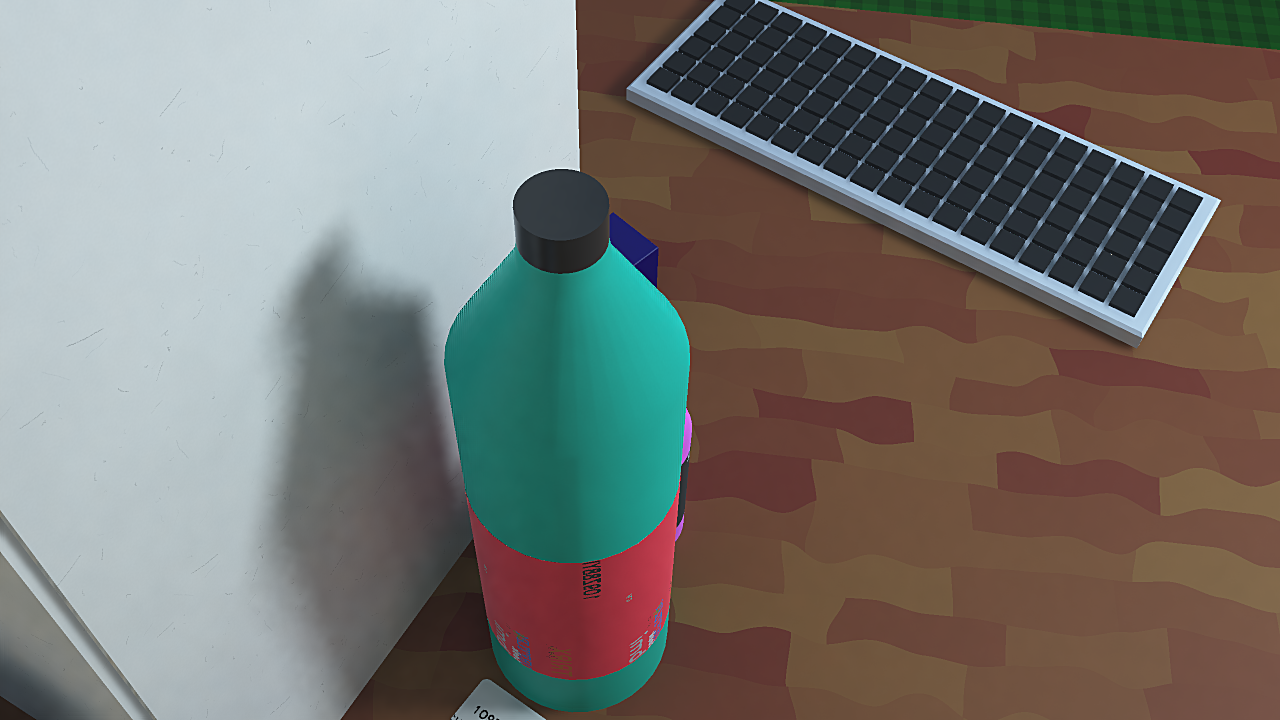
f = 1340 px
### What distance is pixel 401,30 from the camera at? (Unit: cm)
About 43.1 cm

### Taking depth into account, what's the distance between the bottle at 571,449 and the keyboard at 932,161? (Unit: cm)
About 46.6 cm

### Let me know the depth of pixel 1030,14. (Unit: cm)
About 232.0 cm

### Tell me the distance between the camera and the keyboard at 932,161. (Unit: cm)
About 83.9 cm

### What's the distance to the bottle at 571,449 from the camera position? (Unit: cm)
About 45.2 cm

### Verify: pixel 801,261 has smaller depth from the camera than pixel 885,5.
Yes

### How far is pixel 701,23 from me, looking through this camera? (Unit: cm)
About 91.4 cm

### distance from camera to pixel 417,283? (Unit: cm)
About 51.6 cm

